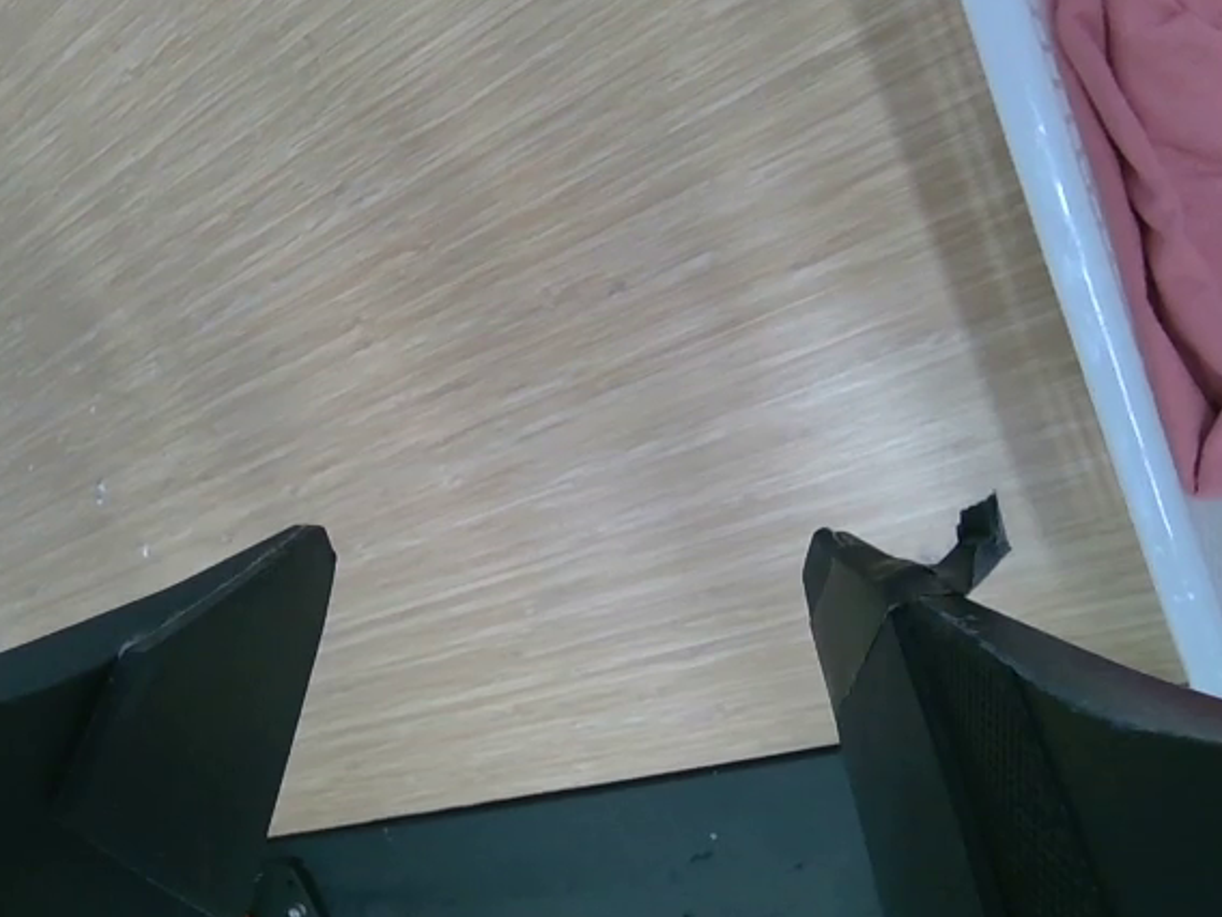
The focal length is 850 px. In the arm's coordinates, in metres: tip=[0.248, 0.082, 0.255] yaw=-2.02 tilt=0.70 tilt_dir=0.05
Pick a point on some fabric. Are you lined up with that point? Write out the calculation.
Fabric: pixel (1158, 13)
Where the gripper would land if lowered straight down: (783, 356)
Gap right in the picture ≈ 0.109 m
Gap up in the picture ≈ 0.116 m
Picture right, in the arm's axes = (cos(yaw), sin(yaw)) = (cos(-2.02), sin(-2.02)) = (-0.434, -0.901)
Picture up, in the arm's axes = (-sin(yaw), cos(yaw)) = (0.901, -0.434)
Move = gap right · picture right + gap up · picture up = 0.109 · (-0.434, -0.901) + 0.116 · (0.901, -0.434) = (0.057, -0.149) m
Goal = tip + move = (0.248, 0.082) + (0.057, -0.149) = (0.305, -0.067) m
Distance to move = √(0.057² + (-0.149)²) = 0.160 m
Lined up (within 0.02 m)? 0.160 ≥ 0.02, so no
